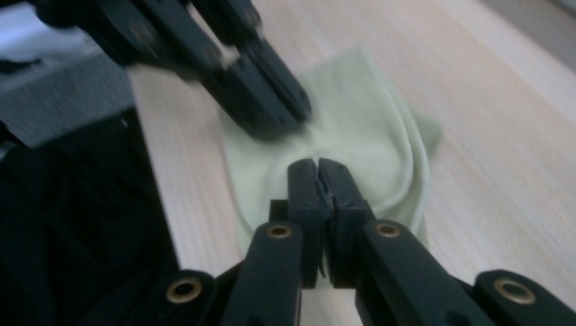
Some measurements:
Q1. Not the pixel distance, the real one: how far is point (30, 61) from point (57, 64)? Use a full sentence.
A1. The vector from point (30, 61) to point (57, 64) has a length of 10 cm.

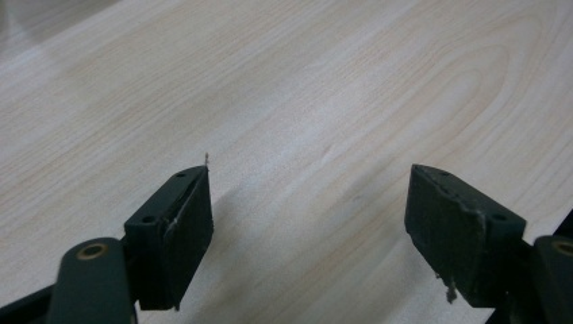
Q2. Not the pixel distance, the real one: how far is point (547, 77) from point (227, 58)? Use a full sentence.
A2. The vector from point (547, 77) to point (227, 58) has a length of 15 cm.

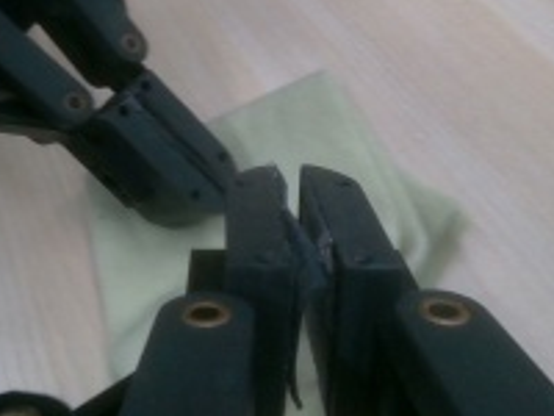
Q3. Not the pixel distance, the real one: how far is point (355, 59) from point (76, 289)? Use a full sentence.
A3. The vector from point (355, 59) to point (76, 289) has a length of 11 cm.

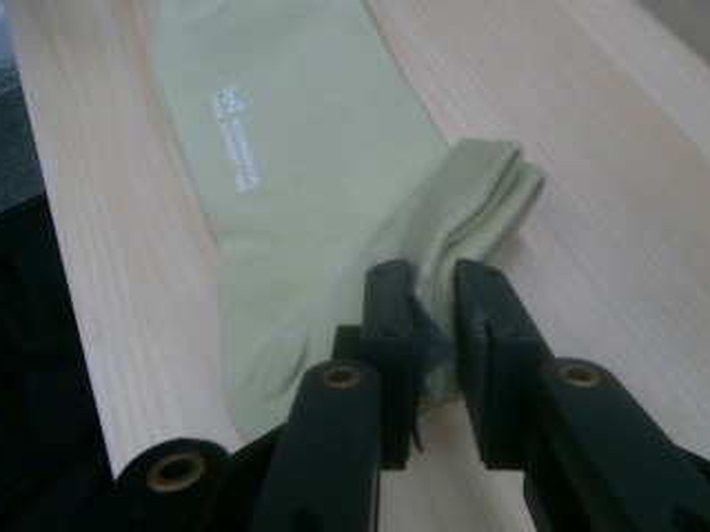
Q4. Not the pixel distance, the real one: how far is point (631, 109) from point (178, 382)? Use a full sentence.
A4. The vector from point (631, 109) to point (178, 382) has a length of 16 cm.

